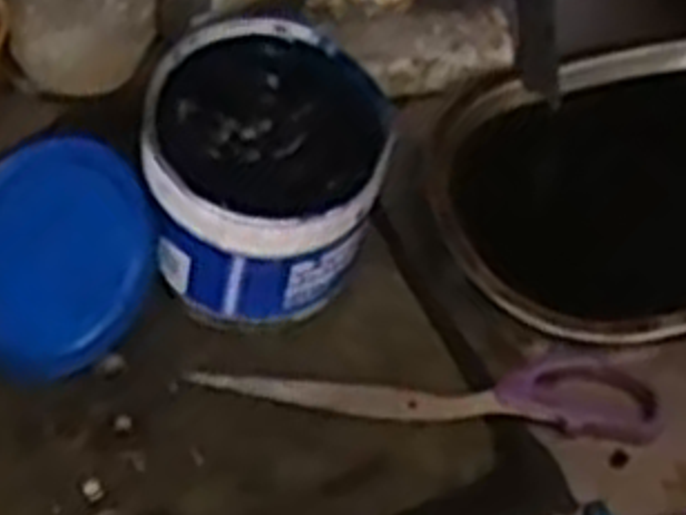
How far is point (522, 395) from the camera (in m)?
0.635
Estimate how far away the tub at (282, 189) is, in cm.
63.6
